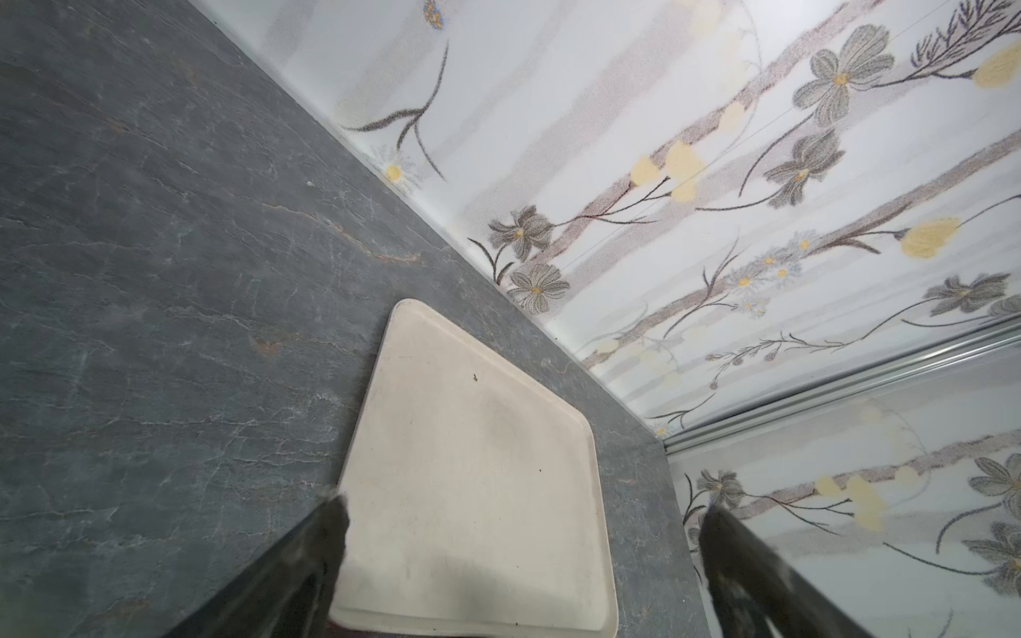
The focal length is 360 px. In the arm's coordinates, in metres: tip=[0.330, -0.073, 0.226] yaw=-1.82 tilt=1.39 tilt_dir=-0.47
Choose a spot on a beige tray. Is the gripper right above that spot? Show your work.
Beige tray: at (475, 470)
Where the gripper would land: (213, 614)
Error right in the image: about 0.169 m
Error up in the image: about 0.129 m
Image right, in the arm's axes = (cos(yaw), sin(yaw)) = (cos(-1.82), sin(-1.82)) = (-0.247, -0.969)
Image up, in the arm's axes = (-sin(yaw), cos(yaw)) = (0.969, -0.247)
Move = error right * image right + error up * image up = 0.169 * (-0.247, -0.969) + 0.129 * (0.969, -0.247) = (0.083, -0.196) m
Goal = tip + move = (0.330, -0.073) + (0.083, -0.196) = (0.413, -0.269) m
Length of the move = sqrt(0.083^2 + (-0.196)^2) = 0.213 m
Lined up (within 0.02 m)? 0.213 >= 0.02, so no
